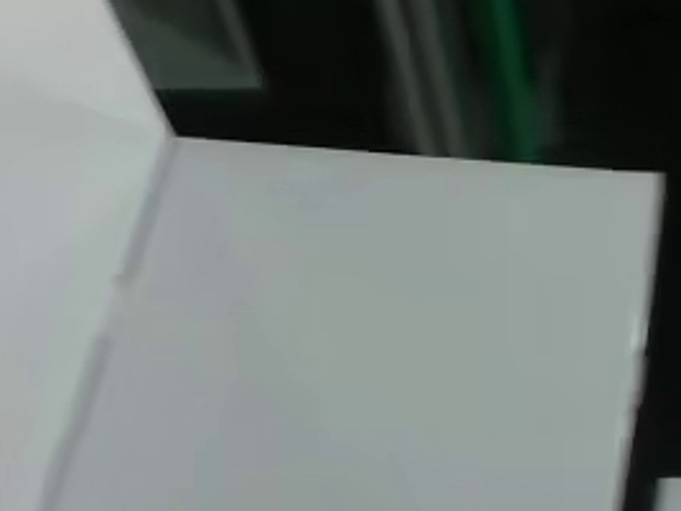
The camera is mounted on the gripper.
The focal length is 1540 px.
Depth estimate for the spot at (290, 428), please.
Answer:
about 111.6 cm
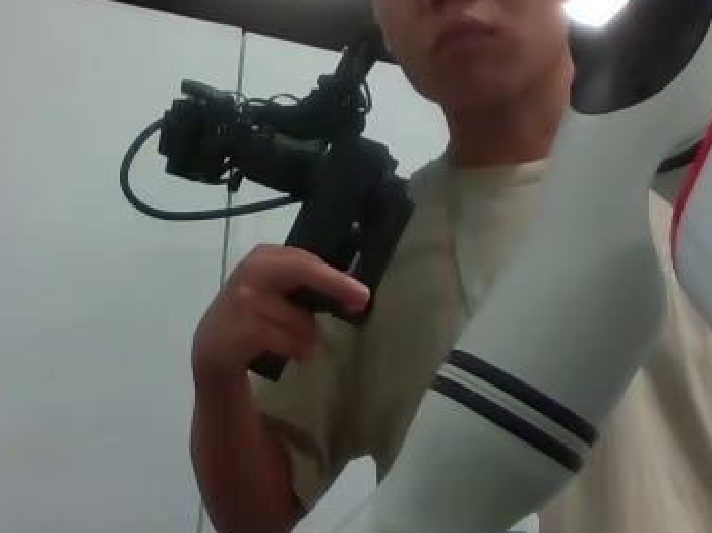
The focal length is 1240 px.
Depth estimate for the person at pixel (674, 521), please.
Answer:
about 75.6 cm
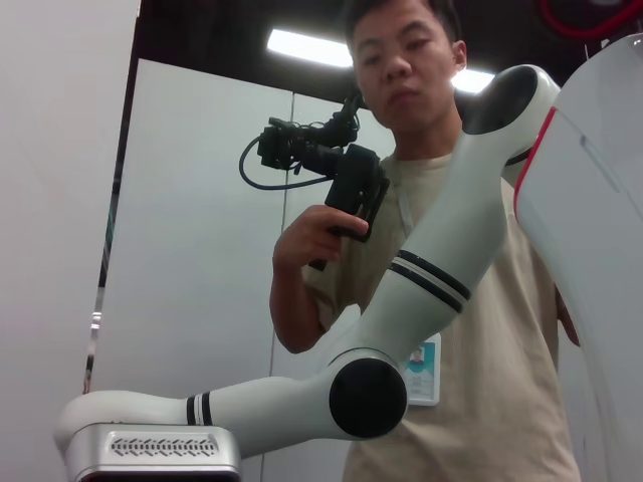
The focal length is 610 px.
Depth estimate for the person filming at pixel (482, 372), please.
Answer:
about 73.5 cm
